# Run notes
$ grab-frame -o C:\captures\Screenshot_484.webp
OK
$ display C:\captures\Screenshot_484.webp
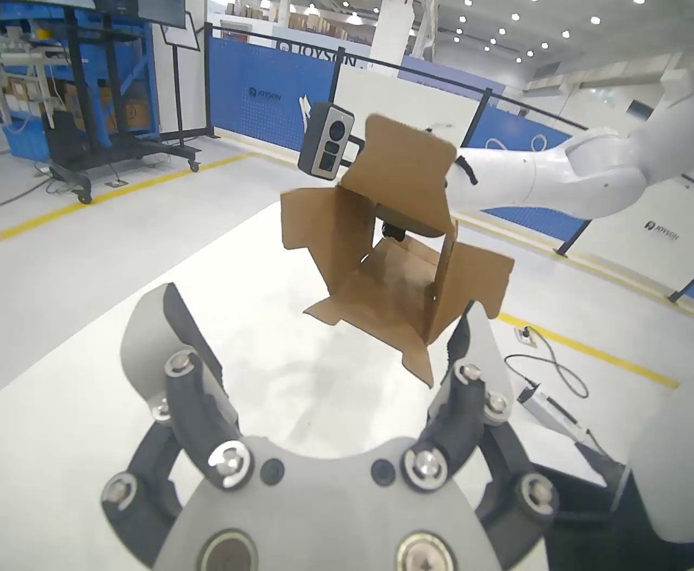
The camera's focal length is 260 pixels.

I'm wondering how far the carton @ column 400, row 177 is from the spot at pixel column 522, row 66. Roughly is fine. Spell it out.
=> seven hundred thirty-four centimetres
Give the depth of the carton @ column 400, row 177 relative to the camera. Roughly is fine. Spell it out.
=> twelve centimetres
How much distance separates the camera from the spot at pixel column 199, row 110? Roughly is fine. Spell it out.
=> two hundred ninety-nine centimetres
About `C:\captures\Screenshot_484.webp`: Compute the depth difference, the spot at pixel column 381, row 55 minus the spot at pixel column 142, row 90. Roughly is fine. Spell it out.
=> one hundred thirty-three centimetres
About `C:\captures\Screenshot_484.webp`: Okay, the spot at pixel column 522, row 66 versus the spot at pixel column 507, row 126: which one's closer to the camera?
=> the spot at pixel column 507, row 126
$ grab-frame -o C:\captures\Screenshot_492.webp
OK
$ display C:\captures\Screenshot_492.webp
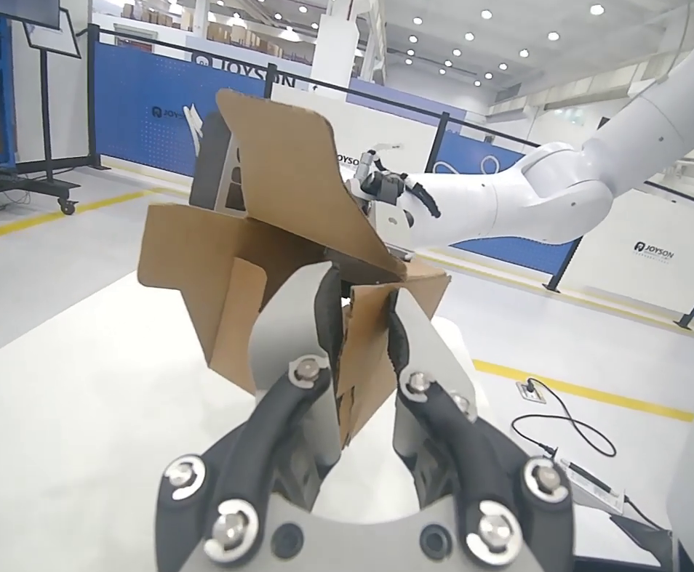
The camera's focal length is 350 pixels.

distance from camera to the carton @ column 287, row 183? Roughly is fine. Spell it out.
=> thirteen centimetres
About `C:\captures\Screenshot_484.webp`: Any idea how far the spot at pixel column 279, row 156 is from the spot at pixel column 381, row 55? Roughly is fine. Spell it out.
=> two hundred twenty-one centimetres
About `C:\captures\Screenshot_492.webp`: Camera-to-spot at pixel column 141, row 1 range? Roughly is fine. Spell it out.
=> four hundred two centimetres
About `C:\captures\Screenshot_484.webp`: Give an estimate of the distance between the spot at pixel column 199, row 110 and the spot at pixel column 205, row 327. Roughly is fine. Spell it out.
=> three hundred seventy-one centimetres
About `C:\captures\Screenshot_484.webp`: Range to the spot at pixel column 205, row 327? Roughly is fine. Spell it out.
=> thirty-six centimetres
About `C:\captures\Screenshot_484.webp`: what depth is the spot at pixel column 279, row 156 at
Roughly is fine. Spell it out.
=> three hundred eighteen centimetres
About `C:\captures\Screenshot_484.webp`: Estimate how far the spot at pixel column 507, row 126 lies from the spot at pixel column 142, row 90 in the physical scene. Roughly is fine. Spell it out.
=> three hundred thirty-seven centimetres
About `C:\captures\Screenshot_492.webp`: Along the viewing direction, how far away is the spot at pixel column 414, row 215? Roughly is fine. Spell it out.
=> thirty-six centimetres
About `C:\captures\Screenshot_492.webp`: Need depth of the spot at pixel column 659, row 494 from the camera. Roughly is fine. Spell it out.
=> one hundred seventeen centimetres
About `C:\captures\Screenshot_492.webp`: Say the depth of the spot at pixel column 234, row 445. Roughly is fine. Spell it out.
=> seven centimetres
